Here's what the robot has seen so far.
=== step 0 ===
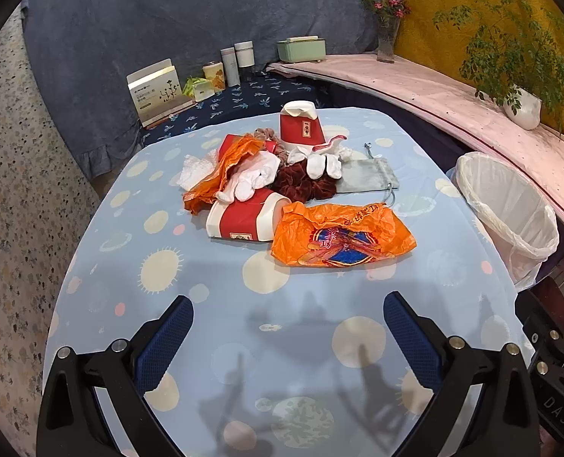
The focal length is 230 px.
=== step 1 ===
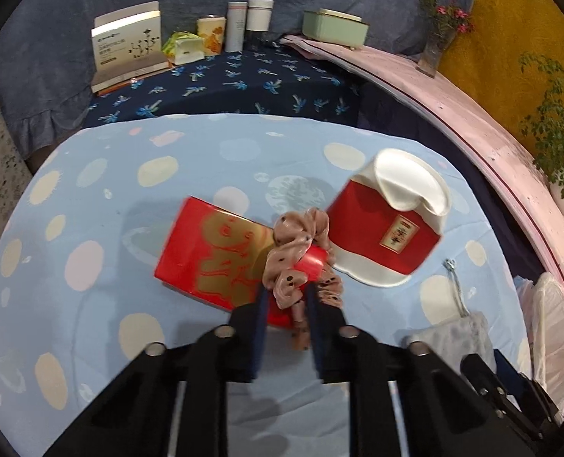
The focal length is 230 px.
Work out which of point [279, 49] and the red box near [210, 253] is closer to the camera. the red box near [210, 253]
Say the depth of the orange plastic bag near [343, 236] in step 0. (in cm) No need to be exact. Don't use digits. twenty-five centimetres
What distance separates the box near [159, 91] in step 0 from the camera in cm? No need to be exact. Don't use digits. seventy-four centimetres
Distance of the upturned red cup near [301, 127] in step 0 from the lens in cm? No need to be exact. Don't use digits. thirty-five centimetres
